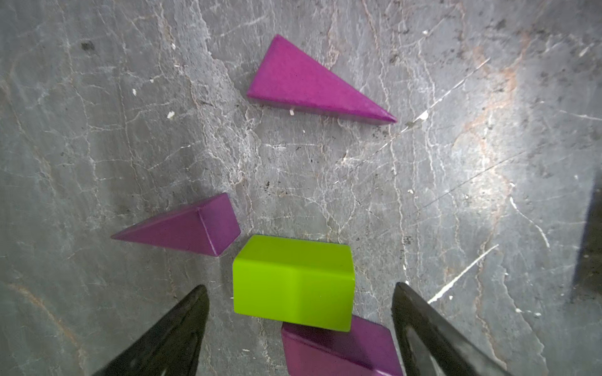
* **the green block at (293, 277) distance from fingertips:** 1cm
